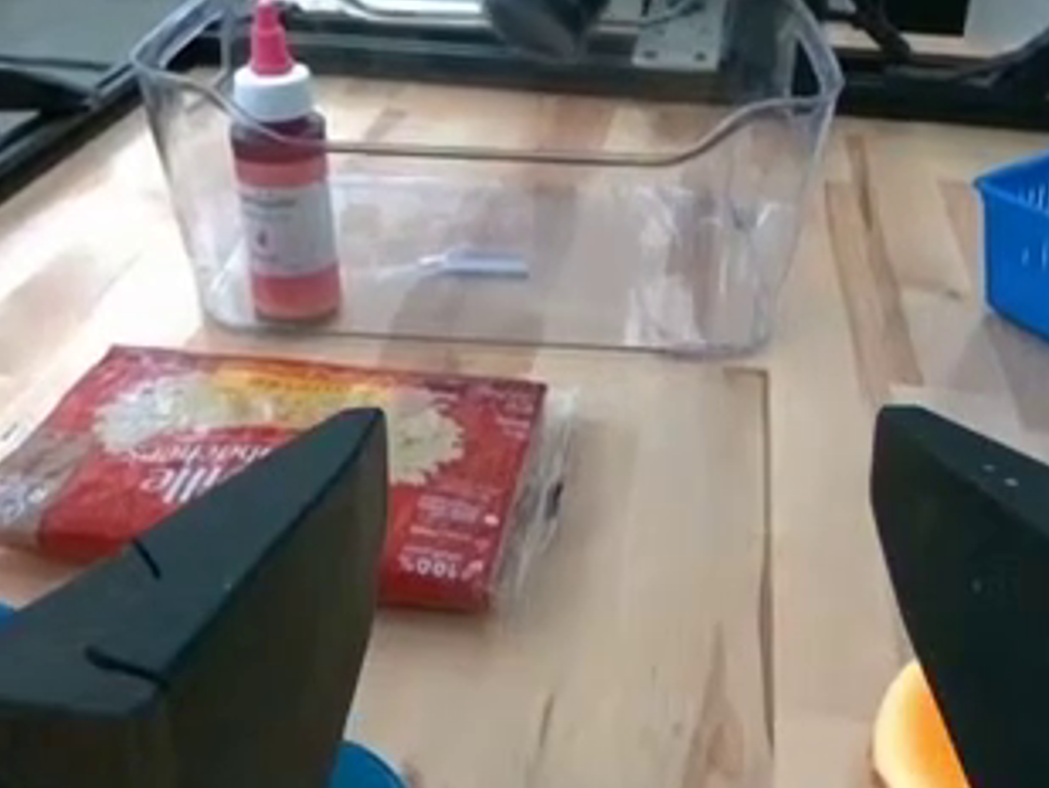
camera-to-small bottle @ (283, 191) distance	38.9 cm
the small bottle @ (283, 191) span	11.7 cm
the small bottle @ (283, 191) - width	3.2 cm
measured distance the red food packet @ (171, 416) to the small bottle @ (283, 191)	8.9 cm
depth at the red food packet @ (171, 416)	34.5 cm
